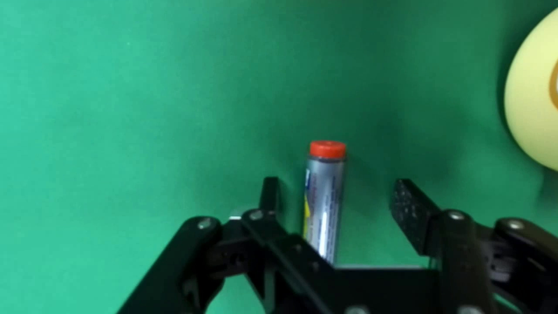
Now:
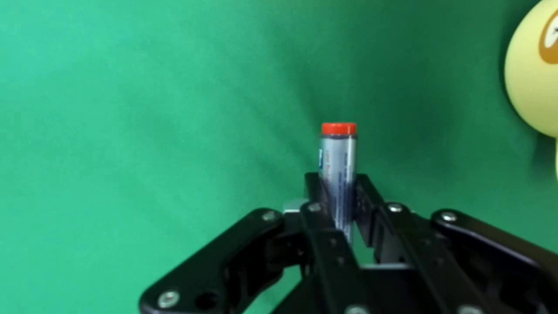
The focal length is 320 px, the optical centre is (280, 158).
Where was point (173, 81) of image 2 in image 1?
[123, 160]
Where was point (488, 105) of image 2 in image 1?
[490, 144]
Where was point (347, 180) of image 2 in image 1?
moved
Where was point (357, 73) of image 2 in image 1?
[340, 126]
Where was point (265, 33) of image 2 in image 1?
[226, 93]
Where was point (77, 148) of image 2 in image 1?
[20, 250]
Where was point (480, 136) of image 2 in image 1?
[482, 178]
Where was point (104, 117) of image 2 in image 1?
[46, 211]
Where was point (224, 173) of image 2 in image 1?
hidden
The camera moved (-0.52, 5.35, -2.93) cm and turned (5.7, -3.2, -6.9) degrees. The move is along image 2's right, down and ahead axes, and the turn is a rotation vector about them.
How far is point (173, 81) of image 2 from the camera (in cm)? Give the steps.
Same point in image 1: (123, 160)
Lens distortion: small
Corrected for the turn = (123, 160) rotated by (-5.7, 3.2, 6.9) degrees = (143, 174)
Shift in y = 174 - 81 = 93 px
Pixels from centre = 174 - 158 = 16 px
Depth = (focal length × move down - pixels from centre × move ahead) / shift = (320 × 5.35 - 16 × (-2.93)) / 93 = (1712 - (-46.88)) / 93 = 1758.88 / 93 = 18.9 cm
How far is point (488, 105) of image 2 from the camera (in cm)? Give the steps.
Same point in image 1: (490, 144)
Lens distortion: small
Corrected for the turn = (490, 144) rotated by (-5.7, 3.2, 6.9) degrees = (516, 203)
Shift in y = 203 - 105 = 98 px
Pixels from centre = 203 - 158 = 45 px
Depth = (focal length × move down - pixels from centre × move ahead) / shift = (320 × 5.35 - 45 × (-2.93)) / 98 = (1712 - (-131.85)) / 98 = 1843.85 / 98 = 18.8 cm
